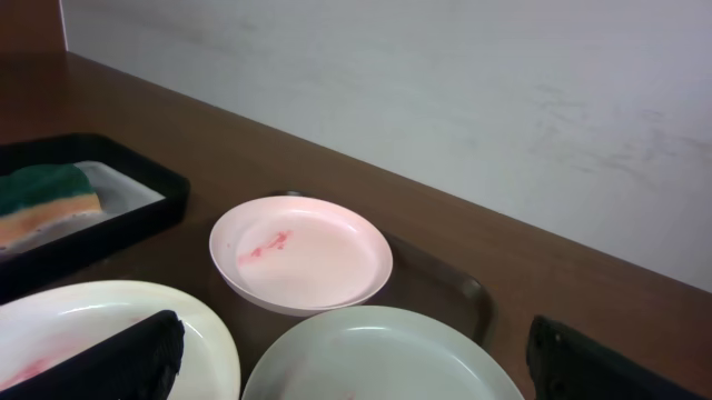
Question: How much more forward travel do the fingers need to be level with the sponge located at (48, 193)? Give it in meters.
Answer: 0.244 m

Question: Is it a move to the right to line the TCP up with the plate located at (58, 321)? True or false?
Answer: false

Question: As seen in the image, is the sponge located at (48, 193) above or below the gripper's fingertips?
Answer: above

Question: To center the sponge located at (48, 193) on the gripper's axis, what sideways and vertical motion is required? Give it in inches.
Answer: left 11.7 in and down 2.7 in

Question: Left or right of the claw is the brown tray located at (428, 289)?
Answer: right

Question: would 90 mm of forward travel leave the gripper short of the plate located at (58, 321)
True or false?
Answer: true

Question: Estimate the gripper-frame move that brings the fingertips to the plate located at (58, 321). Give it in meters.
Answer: left 0.213 m, down 0.116 m and forward 0.124 m

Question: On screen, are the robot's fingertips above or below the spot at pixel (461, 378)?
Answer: above

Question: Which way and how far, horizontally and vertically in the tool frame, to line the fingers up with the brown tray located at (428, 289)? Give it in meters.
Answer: right 0.081 m and down 0.180 m

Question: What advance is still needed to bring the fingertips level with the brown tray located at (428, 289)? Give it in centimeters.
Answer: 24.3 cm

